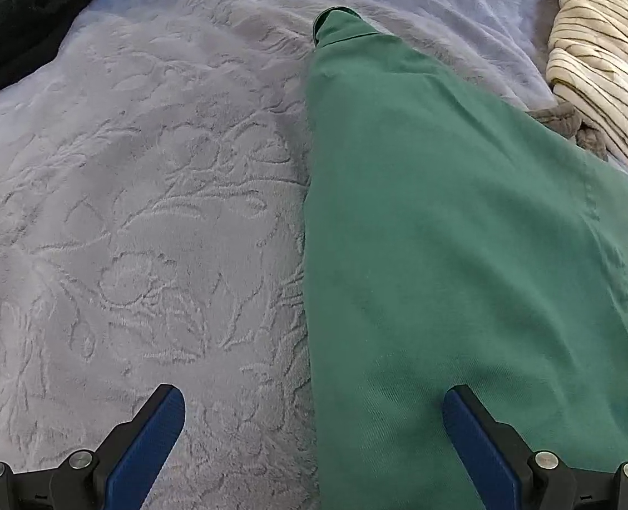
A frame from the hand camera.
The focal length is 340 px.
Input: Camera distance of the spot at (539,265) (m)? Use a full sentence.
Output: The camera sees the spot at (539,265) at a depth of 0.139 meters.
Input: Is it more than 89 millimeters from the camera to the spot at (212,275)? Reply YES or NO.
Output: YES
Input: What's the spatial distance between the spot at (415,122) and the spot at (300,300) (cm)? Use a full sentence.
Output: As the crow flies, the spot at (415,122) to the spot at (300,300) is 10.5 centimeters.
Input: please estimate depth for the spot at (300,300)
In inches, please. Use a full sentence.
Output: The spot at (300,300) appears at a camera distance of 6.5 inches.
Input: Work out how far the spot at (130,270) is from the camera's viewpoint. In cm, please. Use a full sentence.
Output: The camera sees the spot at (130,270) at a depth of 15.7 centimeters.
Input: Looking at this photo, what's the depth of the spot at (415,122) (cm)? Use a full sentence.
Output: Seen from the camera, the spot at (415,122) lies at a depth of 15.6 centimeters.
